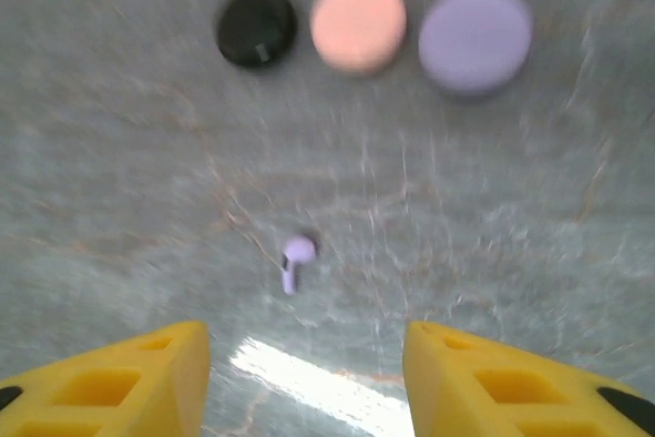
**If a spotlight sweeping sideways lit the lilac disc seen at (476, 31) first and then the pink disc seen at (358, 14), which way was it moving, right or left?**
left

**A guess about which side of the black disc seen at (257, 26) the lilac disc seen at (476, 31) is on turned out correct. Which side was guessed, left or right?**
right

**If the pink disc seen at (358, 14) were shoved straight away from the black disc seen at (257, 26), which way would it slide in the camera's view, right or left?**
right

